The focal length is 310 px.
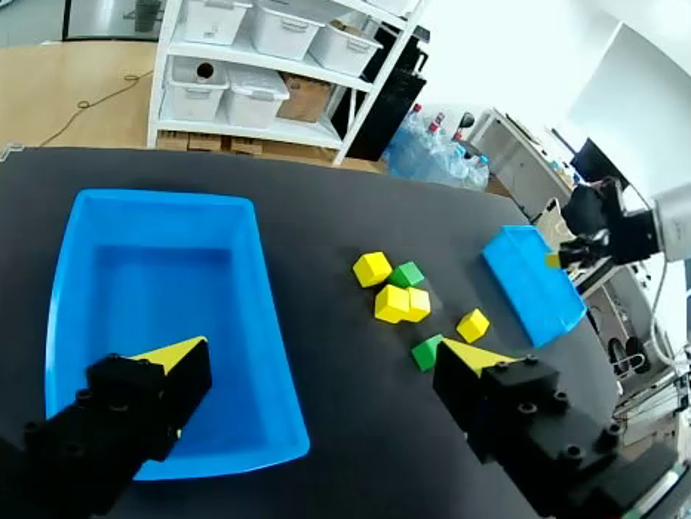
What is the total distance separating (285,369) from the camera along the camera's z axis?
0.689 ft

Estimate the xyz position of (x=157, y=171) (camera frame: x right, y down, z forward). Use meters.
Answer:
(-0.239, -0.109, 0.335)

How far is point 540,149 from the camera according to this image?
7.181ft

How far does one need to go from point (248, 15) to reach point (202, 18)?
0.347 m

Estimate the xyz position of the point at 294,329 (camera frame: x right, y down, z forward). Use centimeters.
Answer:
(-5.0, 7.1, 30.6)

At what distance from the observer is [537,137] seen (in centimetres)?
249.9

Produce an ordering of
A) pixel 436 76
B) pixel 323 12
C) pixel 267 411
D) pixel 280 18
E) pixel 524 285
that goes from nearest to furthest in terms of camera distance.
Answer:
pixel 267 411, pixel 524 285, pixel 280 18, pixel 323 12, pixel 436 76

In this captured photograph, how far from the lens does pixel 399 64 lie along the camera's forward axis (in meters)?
1.537

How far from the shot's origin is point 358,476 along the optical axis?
0.238 meters

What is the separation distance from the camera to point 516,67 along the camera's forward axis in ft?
7.168

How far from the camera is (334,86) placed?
1706mm

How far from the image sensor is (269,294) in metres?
0.240

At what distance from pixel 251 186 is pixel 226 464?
0.341m

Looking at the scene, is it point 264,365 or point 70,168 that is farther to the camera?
point 70,168

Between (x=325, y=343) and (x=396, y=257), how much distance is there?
0.610 ft

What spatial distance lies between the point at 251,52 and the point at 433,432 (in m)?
1.439

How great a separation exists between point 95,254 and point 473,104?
2.959 m

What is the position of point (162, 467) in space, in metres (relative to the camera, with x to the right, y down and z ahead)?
(-0.101, 0.125, 0.128)

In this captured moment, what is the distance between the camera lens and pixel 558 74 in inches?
91.69

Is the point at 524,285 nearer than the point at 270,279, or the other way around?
the point at 270,279

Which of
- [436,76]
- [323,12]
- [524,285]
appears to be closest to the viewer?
[524,285]

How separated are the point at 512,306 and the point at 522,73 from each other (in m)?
2.887

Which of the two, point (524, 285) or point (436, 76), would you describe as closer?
point (524, 285)
